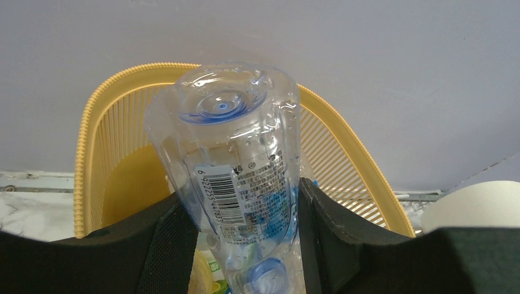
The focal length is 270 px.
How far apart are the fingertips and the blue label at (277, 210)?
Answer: My estimate: 5.0 centimeters.
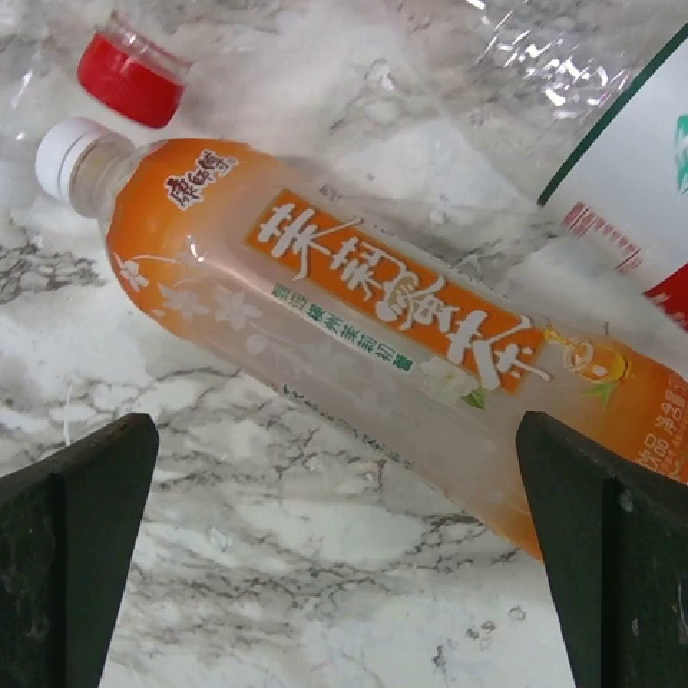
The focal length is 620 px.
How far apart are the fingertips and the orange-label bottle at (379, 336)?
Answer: My estimate: 2.6 centimeters.
